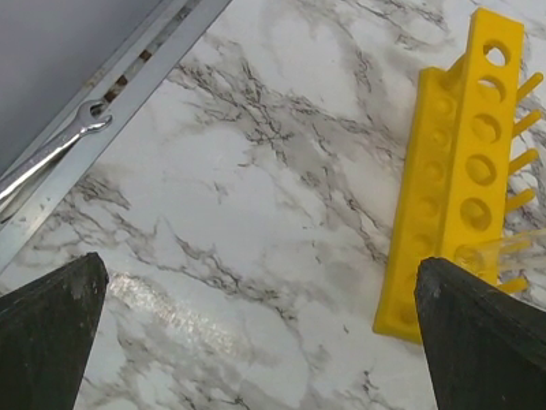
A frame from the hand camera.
the rack @ (459, 163) fingertip range: 9.1 inches.
the wrench @ (22, 176) observed depth: 15.1 inches.
the wrench @ (22, 176) sideways distance from gripper: Left by 7.2 inches.
